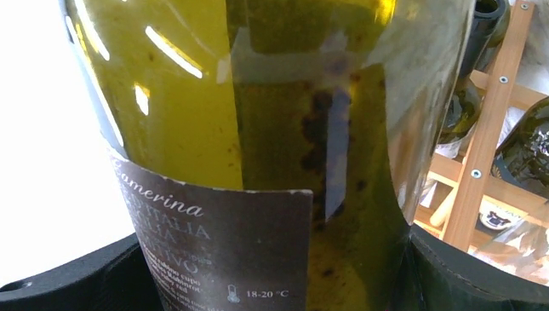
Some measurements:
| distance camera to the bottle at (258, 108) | 2.0 in |
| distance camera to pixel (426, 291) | 3.5 in |
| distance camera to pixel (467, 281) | 2.9 in |
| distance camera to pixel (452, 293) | 2.9 in |
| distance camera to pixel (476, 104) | 11.9 in |
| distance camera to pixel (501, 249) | 10.7 in |
